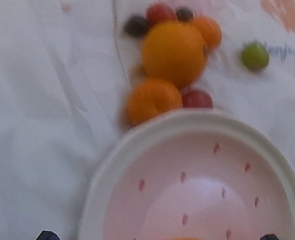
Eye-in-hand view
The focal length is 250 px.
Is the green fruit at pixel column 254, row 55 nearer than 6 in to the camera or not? no
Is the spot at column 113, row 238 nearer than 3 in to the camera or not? no
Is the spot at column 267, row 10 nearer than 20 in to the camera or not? yes
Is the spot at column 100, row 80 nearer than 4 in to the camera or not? no
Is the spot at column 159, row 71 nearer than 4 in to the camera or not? no
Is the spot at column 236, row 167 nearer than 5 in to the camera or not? no
